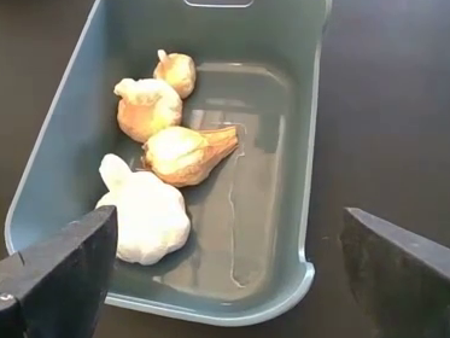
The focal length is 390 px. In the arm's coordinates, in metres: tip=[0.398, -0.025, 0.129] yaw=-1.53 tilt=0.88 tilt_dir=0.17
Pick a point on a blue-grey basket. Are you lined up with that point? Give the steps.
Blue-grey basket: pixel (285, 122)
Where the gripper would land, going straight down: (244, 308)
Offset right in the image: about 0.037 m
Offset up in the image: about 0.124 m
Image right, in the arm's axes = (cos(yaw), sin(yaw)) = (cos(-1.53), sin(-1.53)) = (0.041, -0.999)
Image up, in the arm's axes = (-sin(yaw), cos(yaw)) = (0.999, 0.041)
Move = offset right * image right + offset up * image up = 0.037 * (0.041, -0.999) + 0.124 * (0.999, 0.041) = (0.125, -0.032) m
Goal = tip + move = (0.398, -0.025) + (0.125, -0.032) = (0.523, -0.057) m
Distance to move = sqrt(0.125^2 + (-0.032)^2) = 0.129 m
Lined up (within 0.02 m)? 0.129 >= 0.02, so no
